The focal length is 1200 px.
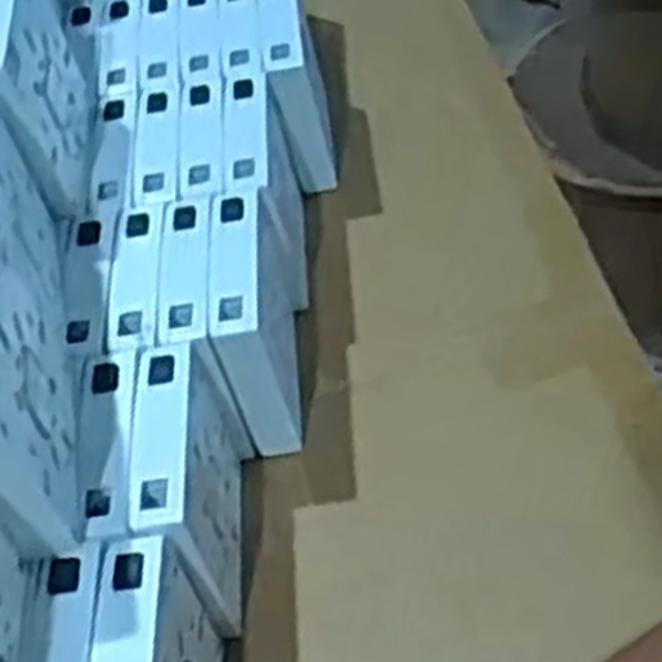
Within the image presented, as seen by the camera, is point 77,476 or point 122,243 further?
point 122,243

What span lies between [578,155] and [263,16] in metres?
0.73

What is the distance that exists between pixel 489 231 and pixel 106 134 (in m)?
0.20

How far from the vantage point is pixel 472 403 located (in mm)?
546

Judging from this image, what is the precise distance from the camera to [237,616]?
49.1 centimetres

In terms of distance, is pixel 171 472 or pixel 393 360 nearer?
pixel 171 472

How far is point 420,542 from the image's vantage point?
51.2 centimetres

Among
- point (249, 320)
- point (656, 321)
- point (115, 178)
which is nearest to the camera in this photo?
point (249, 320)

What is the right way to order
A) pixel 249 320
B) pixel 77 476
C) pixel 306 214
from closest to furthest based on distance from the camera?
pixel 77 476 → pixel 249 320 → pixel 306 214

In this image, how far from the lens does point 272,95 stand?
606mm

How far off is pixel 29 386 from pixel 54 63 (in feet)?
0.64

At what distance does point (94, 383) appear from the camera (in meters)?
0.48

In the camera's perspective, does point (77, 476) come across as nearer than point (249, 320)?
Yes

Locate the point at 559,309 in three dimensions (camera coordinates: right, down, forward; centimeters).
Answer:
(11.0, -1.0, 57.1)

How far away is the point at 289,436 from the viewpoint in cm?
53.3

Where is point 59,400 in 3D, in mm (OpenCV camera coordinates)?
(-100, 25, 451)

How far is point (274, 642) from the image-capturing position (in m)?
0.49

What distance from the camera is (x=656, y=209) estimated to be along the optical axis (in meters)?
1.30

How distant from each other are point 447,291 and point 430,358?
0.141 feet

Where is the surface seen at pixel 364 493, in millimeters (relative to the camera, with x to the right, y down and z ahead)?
(15, 71, 526)

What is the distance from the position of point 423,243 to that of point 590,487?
0.17 m

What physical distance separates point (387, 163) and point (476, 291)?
0.315 feet

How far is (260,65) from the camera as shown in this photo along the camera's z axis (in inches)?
23.54
